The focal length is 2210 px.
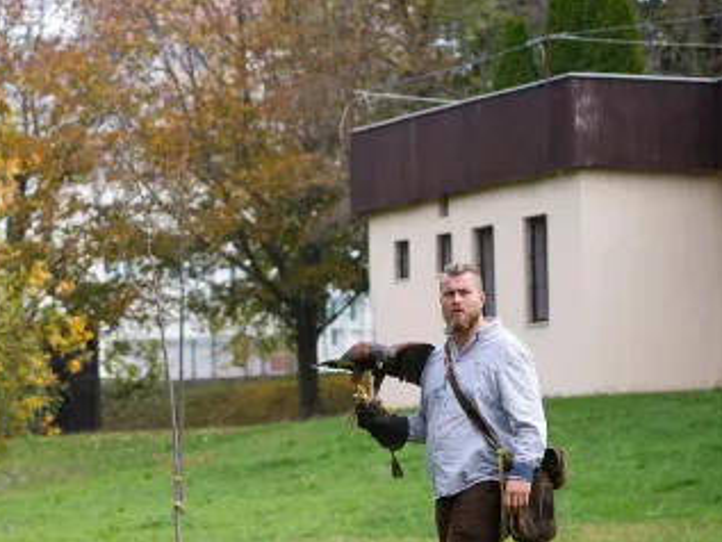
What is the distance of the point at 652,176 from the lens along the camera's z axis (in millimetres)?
35960

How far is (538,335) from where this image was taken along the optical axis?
3667 cm

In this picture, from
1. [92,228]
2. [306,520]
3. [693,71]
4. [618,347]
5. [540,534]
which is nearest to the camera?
[540,534]

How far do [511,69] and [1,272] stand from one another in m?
10.4

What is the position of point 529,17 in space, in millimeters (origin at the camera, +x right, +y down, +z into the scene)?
(3429, -5178, 45239)

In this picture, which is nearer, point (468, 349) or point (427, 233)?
point (468, 349)

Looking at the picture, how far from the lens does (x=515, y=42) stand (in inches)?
1632

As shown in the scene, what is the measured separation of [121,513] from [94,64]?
88.7 ft

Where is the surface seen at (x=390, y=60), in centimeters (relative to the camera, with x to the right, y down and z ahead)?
(66, -472, 4957)

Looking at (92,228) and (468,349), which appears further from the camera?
(92,228)

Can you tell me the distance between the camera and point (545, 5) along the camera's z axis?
1737 inches

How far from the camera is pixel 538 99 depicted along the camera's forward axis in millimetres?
35839

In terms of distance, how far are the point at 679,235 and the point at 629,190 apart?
3.89 feet

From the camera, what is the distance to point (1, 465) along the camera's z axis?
135ft

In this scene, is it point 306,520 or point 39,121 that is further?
point 39,121

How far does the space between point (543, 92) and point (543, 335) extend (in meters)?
4.03

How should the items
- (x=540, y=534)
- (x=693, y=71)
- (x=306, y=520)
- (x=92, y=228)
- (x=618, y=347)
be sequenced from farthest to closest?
(x=92, y=228), (x=693, y=71), (x=618, y=347), (x=306, y=520), (x=540, y=534)

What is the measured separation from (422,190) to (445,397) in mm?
28980

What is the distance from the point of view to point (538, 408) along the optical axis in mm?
10115

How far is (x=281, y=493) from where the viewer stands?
2888 centimetres

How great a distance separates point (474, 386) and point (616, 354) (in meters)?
25.6

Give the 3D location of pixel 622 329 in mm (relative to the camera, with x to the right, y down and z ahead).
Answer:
(4198, 933, 35669)

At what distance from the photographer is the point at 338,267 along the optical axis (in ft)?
167
